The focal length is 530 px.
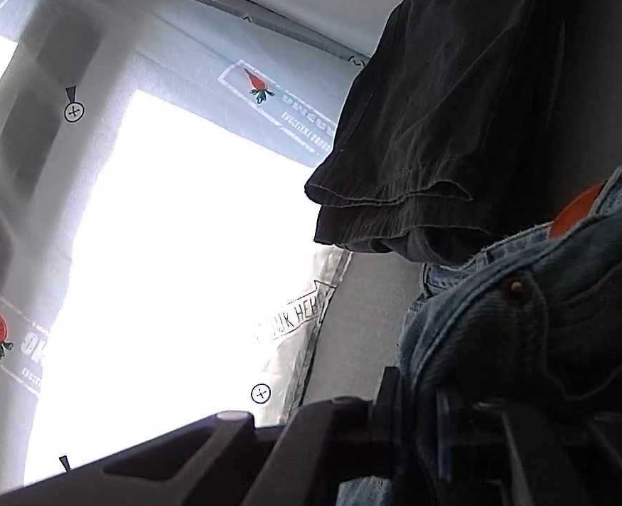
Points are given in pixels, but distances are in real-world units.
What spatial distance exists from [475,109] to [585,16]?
0.520ft

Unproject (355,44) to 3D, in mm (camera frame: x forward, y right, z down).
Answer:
(741, 57, -308)

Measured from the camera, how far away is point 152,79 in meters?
0.680

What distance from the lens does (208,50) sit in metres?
0.699

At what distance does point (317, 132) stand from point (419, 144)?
36.8 centimetres

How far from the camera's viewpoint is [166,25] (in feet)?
2.250

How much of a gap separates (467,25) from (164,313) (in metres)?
0.504

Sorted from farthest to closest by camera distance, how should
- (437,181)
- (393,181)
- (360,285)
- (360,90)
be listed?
(360,285)
(360,90)
(393,181)
(437,181)

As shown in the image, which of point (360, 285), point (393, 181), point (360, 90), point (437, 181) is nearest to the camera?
point (437, 181)

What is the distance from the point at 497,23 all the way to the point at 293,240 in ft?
1.400

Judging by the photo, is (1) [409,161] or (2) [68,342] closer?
(1) [409,161]

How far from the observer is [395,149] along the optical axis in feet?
1.442

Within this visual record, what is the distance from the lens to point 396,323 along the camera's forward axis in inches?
21.04

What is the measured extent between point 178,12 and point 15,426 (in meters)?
0.608

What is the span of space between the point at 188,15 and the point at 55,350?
0.487 meters

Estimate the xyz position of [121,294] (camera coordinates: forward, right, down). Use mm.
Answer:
(663, -251, 53)

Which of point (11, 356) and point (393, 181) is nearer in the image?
point (393, 181)

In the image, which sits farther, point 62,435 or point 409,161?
point 62,435

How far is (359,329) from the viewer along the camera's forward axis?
2.004 ft

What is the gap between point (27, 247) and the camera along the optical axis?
0.628m

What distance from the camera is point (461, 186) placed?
0.340 metres

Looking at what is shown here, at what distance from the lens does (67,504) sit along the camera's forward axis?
61 mm

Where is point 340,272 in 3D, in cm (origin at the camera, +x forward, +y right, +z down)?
(72.9, 4.1, 2.6)
